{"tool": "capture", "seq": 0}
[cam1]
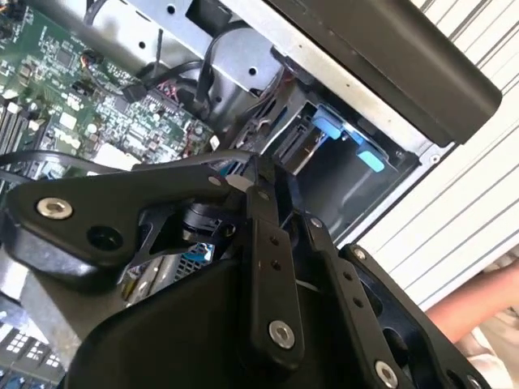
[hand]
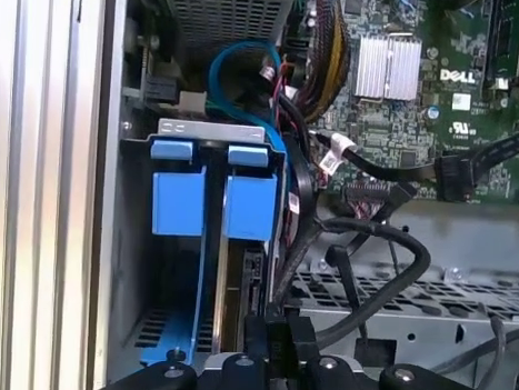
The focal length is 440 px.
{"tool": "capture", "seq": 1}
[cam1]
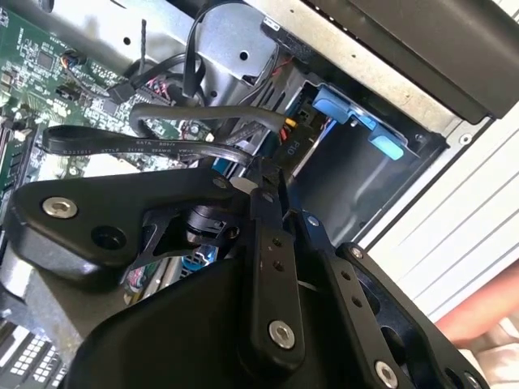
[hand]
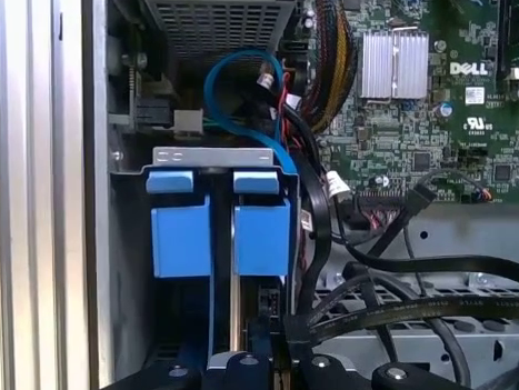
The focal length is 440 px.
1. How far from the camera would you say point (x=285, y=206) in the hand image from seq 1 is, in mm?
164 millimeters.
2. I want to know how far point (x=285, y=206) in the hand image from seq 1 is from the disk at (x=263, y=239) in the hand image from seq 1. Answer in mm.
15 millimeters.
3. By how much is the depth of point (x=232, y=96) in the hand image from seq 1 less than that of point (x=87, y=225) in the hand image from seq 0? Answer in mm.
93 millimeters.
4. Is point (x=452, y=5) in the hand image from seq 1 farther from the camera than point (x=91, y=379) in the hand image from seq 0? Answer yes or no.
Yes.
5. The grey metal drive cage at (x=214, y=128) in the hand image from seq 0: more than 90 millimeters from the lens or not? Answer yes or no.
Yes.
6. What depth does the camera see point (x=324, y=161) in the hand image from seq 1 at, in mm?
301 millimeters.
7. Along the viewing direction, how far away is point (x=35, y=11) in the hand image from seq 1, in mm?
298 millimeters.
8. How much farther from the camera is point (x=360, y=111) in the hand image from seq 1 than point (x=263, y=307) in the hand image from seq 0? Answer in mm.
104 millimeters.
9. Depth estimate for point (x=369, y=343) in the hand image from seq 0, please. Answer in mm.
256 millimeters.
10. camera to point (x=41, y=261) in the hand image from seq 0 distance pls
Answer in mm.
331 millimeters.
